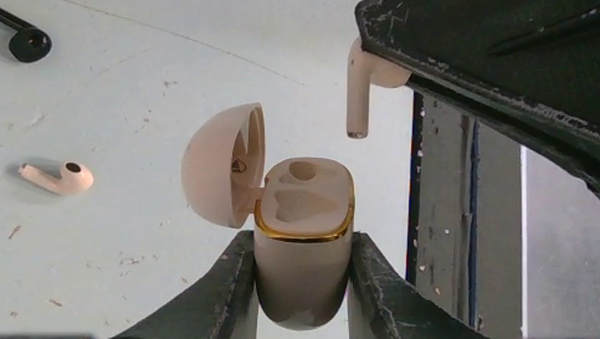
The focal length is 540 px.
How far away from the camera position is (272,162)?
12.81 inches

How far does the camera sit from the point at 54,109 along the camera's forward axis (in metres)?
0.26

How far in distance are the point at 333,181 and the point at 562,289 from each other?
1.350 feet

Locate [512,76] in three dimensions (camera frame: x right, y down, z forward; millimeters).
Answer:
(52, -23, 130)

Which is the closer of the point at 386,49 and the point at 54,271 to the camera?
the point at 386,49

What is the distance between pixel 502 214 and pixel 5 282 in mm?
355

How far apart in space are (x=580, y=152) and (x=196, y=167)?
0.315 feet

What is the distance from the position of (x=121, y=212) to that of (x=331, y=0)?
20.8 centimetres

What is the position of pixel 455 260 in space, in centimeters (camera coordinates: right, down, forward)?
(11.6, 6.8, 39.4)

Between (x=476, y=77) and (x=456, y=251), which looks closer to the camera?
(x=476, y=77)

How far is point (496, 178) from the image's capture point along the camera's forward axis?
17.14 inches

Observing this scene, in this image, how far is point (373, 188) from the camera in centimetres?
36.7

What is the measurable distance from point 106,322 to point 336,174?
0.18 m

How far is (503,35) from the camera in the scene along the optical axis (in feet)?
0.43

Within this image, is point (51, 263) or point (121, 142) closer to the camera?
point (51, 263)

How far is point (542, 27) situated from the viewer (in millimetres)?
127

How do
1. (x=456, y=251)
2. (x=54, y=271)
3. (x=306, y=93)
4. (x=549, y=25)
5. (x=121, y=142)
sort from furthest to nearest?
(x=456, y=251)
(x=306, y=93)
(x=121, y=142)
(x=54, y=271)
(x=549, y=25)

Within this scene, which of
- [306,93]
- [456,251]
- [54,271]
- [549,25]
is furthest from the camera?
[456,251]

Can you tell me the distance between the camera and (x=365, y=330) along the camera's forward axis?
4.00 inches

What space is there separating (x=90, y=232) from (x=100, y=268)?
0.02 meters

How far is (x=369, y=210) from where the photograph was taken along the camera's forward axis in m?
0.36

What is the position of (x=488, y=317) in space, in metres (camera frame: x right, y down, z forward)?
(0.144, 0.113, 0.402)

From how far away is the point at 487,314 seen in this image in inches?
15.80
